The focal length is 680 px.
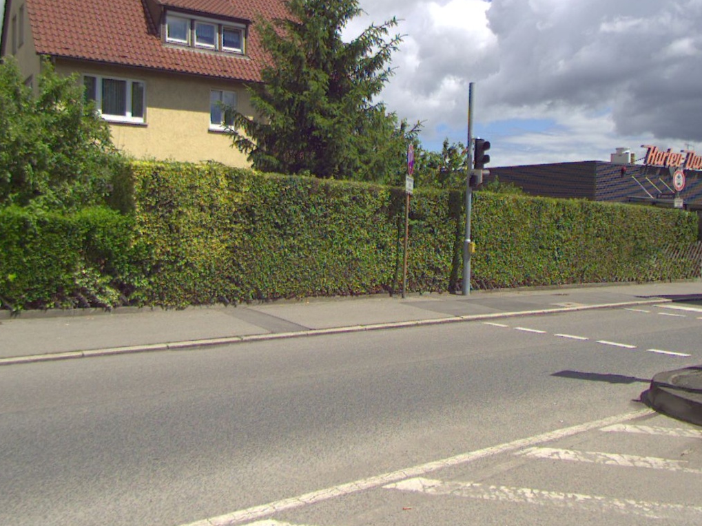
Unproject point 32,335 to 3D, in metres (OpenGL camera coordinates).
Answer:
(-3.83, -0.84, -8.07)

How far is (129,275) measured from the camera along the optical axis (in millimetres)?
10190

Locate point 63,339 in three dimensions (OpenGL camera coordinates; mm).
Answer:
(-3451, -871, -8052)

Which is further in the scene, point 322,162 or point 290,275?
point 322,162

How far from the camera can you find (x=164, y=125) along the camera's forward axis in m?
23.4

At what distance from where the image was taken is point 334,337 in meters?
8.84

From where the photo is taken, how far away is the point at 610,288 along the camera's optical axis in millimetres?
15446

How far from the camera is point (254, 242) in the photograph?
11324 mm

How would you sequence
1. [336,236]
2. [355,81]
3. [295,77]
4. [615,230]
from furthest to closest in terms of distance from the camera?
1. [615,230]
2. [295,77]
3. [355,81]
4. [336,236]

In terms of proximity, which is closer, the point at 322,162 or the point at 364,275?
the point at 364,275

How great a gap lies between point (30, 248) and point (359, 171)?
7.94 m

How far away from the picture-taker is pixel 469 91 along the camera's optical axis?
13904 millimetres

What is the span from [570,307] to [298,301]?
493 centimetres

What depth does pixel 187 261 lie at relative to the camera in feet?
35.1

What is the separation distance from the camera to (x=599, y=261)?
17.5 meters

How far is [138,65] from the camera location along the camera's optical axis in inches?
888

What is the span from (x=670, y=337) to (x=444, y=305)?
3.69 meters

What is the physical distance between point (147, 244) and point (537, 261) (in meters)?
9.32

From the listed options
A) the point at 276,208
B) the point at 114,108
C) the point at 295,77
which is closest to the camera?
the point at 276,208

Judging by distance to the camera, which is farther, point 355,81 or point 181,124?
point 181,124

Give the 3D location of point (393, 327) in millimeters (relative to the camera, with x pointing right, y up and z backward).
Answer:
(598, -884, -9851)

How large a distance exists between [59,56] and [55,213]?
46.4ft

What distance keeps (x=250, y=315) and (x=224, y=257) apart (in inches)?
52.2
